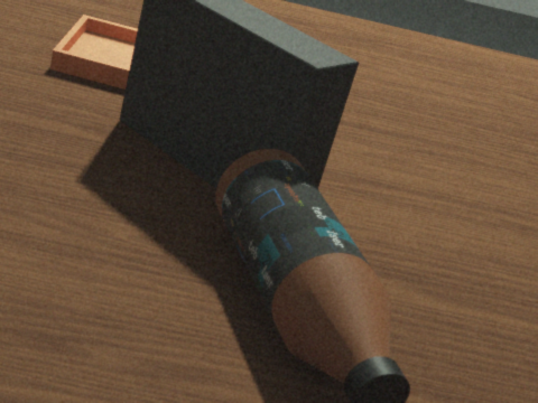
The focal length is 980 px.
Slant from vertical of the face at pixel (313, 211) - 89 degrees
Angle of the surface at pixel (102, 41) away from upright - 90 degrees
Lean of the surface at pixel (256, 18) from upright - 90 degrees
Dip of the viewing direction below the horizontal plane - 27 degrees
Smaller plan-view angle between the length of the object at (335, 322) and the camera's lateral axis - 72 degrees
